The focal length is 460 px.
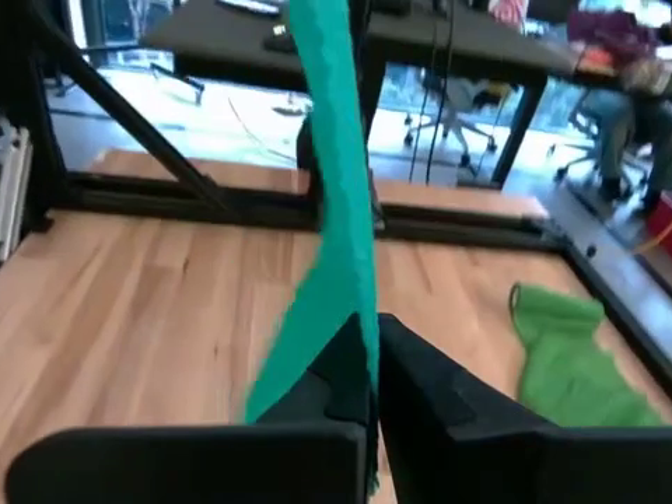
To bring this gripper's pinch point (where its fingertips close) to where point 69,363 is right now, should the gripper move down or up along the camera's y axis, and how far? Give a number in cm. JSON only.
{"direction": "down", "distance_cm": 8.1}

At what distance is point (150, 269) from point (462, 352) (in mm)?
360

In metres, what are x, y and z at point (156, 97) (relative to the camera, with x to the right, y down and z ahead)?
(-1.138, -0.978, 2.843)

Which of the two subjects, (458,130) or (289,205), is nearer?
(289,205)

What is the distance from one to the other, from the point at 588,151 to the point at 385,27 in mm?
2660

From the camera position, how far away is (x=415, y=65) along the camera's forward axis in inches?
31.31

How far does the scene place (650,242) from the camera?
7.848 feet

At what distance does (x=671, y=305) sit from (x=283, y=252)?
2096 millimetres

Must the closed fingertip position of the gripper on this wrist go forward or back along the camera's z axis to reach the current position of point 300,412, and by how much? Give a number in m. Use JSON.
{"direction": "back", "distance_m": 0.047}

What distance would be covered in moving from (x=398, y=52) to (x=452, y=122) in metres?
2.325

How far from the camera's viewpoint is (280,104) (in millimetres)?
2950

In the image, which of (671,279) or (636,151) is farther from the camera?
(636,151)

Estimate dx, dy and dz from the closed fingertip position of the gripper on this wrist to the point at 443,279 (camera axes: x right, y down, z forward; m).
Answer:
(0.129, 0.017, 0.478)

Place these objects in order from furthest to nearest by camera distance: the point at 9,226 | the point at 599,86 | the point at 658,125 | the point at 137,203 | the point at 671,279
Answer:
1. the point at 658,125
2. the point at 671,279
3. the point at 599,86
4. the point at 137,203
5. the point at 9,226

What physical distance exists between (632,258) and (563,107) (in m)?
1.463

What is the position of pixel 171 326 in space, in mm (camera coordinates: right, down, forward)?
(-166, 75, 453)

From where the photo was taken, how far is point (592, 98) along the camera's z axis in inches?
111.95

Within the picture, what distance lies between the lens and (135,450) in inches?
1.38

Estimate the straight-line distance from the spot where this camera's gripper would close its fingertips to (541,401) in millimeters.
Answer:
406

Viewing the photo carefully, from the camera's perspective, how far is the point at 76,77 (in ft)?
1.599

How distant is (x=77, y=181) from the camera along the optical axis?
60.4 centimetres

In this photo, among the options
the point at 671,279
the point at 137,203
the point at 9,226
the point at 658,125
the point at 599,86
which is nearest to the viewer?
the point at 9,226

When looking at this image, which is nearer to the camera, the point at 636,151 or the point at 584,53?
the point at 584,53

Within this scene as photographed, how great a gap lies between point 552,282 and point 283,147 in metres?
2.125

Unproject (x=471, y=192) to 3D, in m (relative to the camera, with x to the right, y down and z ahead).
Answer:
(0.236, -0.104, 0.795)

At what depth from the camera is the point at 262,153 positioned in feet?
8.088

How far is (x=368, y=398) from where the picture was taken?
0.067 metres
